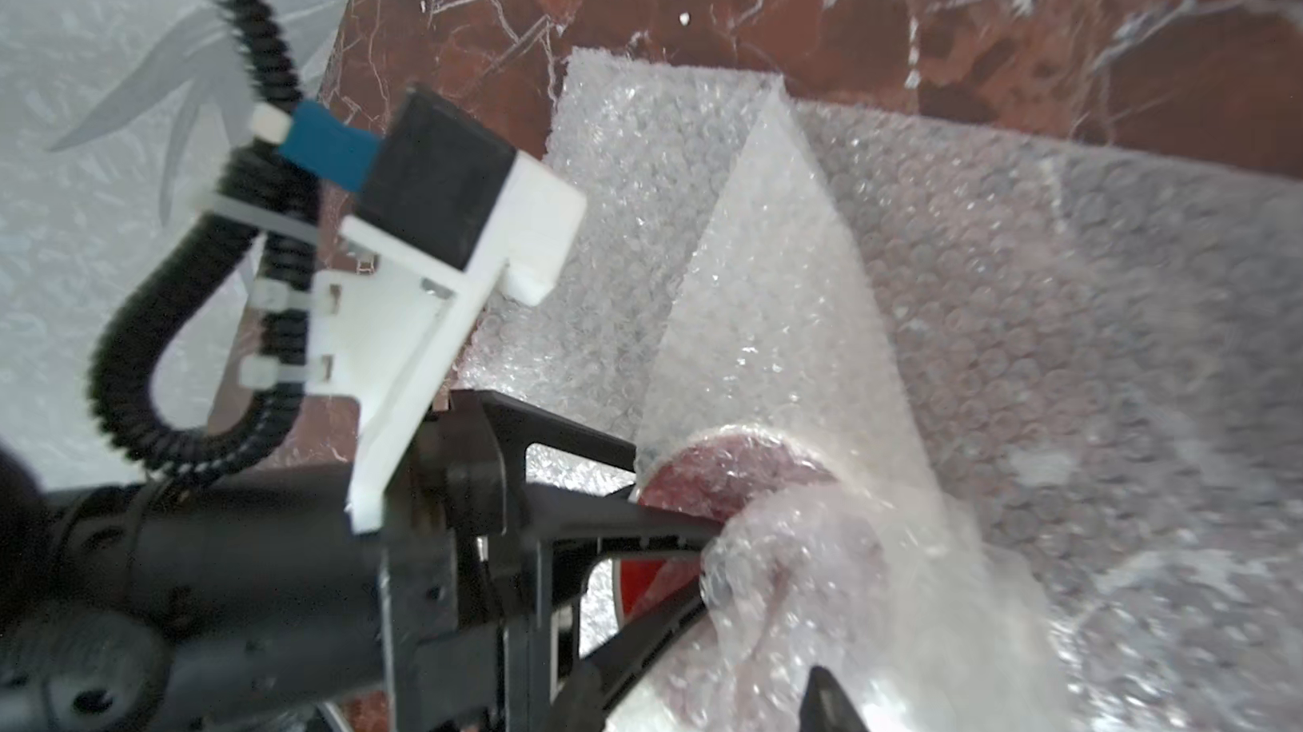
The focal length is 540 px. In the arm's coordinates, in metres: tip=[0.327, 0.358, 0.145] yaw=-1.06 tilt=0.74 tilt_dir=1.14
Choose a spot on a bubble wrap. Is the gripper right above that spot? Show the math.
Bubble wrap: pixel (1185, 345)
Spot straight below the gripper: (786, 617)
Gap right in the picture ≈ 0.103 m
Gap up in the picture ≈ 0.071 m
Picture right, in the arm's axes = (cos(yaw), sin(yaw)) = (cos(-1.06), sin(-1.06)) = (0.489, -0.872)
Picture up, in the arm's axes = (-sin(yaw), cos(yaw)) = (0.872, 0.489)
Move = gap right × picture right + gap up × picture up = 0.103 × (0.489, -0.872) + 0.071 × (0.872, 0.489) = (0.112, -0.055) m
Target = tip + move = (0.327, 0.358) + (0.112, -0.055) = (0.439, 0.303) m
Distance to move = √(0.112² + (-0.055)²) = 0.125 m
Lined up (within 0.02 m)? 0.125 ≥ 0.02, so no
